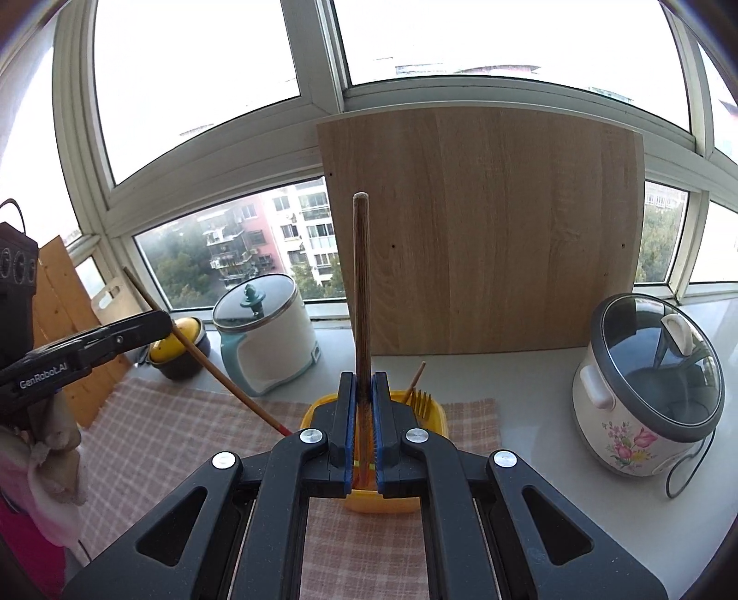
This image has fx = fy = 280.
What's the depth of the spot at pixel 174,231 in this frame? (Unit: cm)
60.6 centimetres
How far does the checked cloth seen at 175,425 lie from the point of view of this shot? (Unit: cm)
44.4 centimetres
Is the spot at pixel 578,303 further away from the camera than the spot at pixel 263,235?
no
